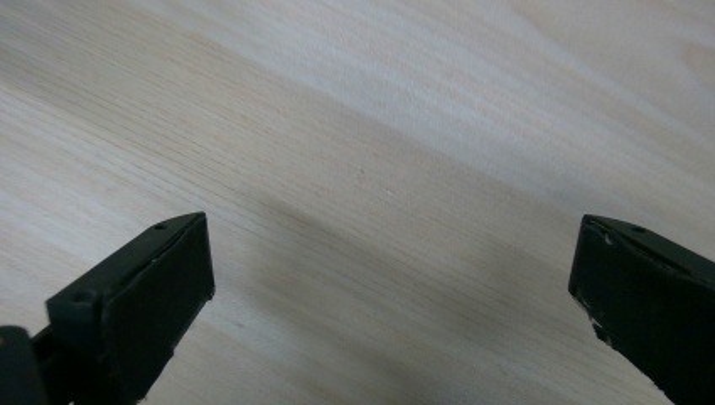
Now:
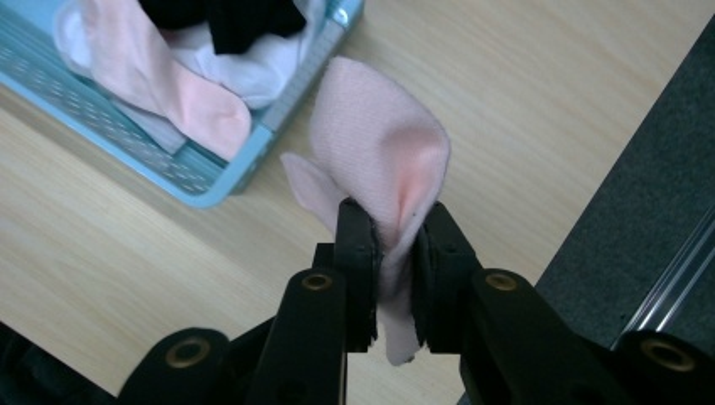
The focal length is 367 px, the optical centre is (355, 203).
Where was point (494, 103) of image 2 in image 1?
out of view
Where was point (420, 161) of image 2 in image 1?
moved
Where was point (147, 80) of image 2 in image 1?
out of view
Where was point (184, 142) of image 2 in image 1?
out of view
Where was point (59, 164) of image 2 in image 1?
out of view
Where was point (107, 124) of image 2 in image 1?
out of view
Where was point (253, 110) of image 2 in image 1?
out of view
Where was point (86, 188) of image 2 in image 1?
out of view
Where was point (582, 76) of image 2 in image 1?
out of view
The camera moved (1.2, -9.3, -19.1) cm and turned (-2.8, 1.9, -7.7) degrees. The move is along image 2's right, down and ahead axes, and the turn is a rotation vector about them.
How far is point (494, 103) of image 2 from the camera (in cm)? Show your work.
Match in image 1: out of view, so can't triangulate
Depth ≈ 31.0 cm
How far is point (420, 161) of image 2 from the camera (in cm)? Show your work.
Match in image 1: it moved, so can't triangulate
Depth ≈ 9.7 cm
